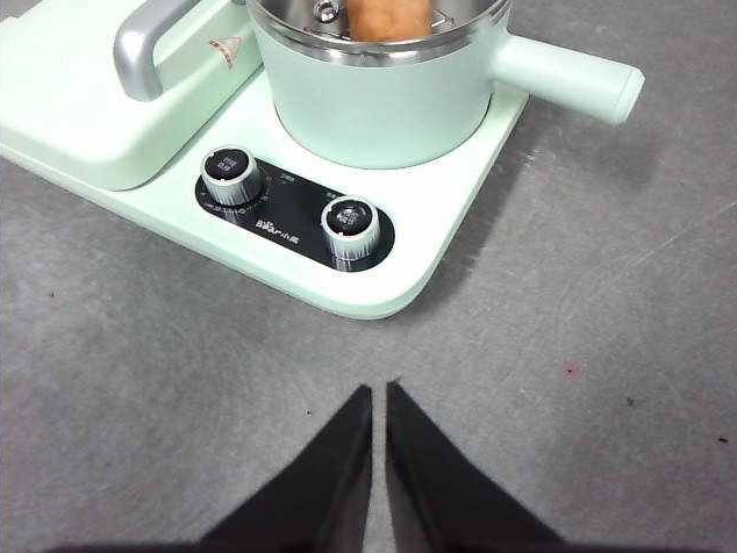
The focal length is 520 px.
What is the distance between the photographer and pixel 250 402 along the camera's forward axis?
323mm

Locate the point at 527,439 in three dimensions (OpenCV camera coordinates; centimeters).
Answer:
(9.2, 9.5, 30.3)

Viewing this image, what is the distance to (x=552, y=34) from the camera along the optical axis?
0.488m

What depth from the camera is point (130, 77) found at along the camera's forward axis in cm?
31.8

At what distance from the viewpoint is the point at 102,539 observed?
28.8cm

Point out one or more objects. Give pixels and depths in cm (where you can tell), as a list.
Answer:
- steamer (380, 103): 29.4 cm
- orange-brown potato (390, 14)

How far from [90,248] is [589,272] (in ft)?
1.166

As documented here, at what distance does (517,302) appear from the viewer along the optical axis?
349mm

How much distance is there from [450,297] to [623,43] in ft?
1.031

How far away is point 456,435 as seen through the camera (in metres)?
0.307

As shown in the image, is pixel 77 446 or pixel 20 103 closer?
pixel 77 446

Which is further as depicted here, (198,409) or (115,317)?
(115,317)

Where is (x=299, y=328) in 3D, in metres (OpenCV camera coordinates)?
(-0.046, 0.034, 0.347)

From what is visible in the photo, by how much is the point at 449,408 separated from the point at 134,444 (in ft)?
0.616

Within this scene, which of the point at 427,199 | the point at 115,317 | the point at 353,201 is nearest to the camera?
the point at 353,201

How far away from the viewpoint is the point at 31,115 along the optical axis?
0.331 metres

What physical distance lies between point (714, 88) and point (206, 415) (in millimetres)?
478

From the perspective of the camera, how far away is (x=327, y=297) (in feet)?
0.978
